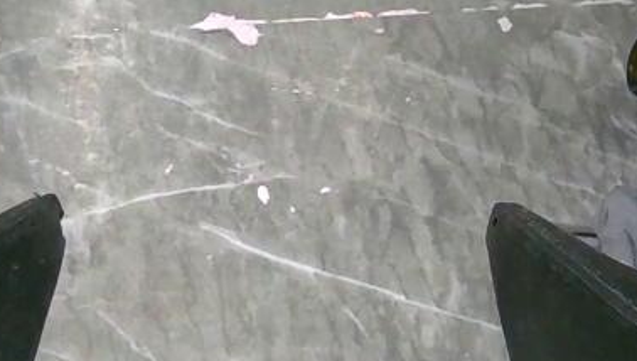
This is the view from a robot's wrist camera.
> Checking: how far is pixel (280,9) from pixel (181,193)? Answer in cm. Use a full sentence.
The distance of pixel (280,9) from pixel (181,193) is about 10.2 cm.
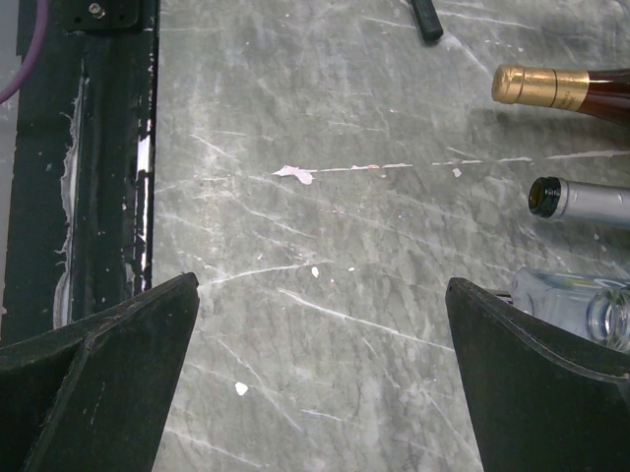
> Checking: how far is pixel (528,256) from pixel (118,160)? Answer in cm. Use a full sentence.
The distance of pixel (528,256) from pixel (118,160) is about 35.0 cm.
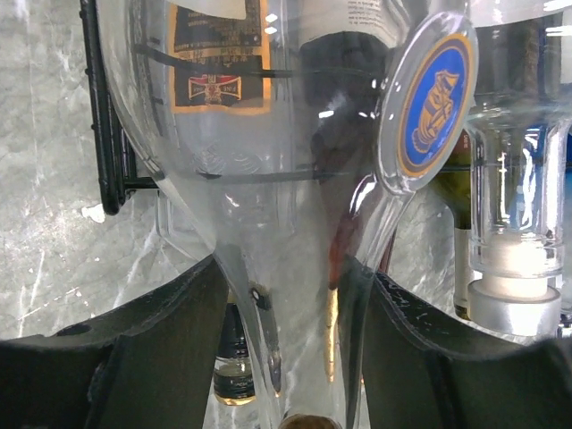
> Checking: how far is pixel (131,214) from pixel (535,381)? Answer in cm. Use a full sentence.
The distance of pixel (131,214) from pixel (535,381) is about 23.3 cm.
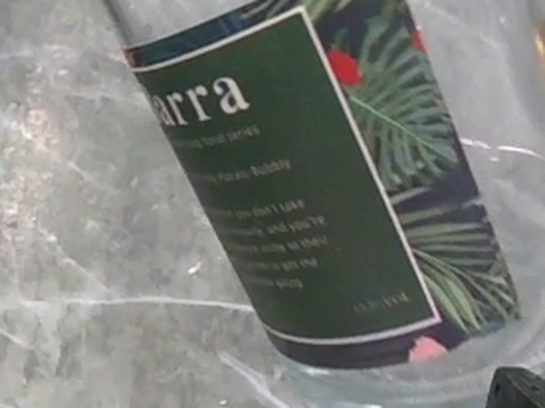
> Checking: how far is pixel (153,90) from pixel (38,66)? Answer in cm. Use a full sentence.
The distance of pixel (153,90) from pixel (38,66) is about 14.4 cm.
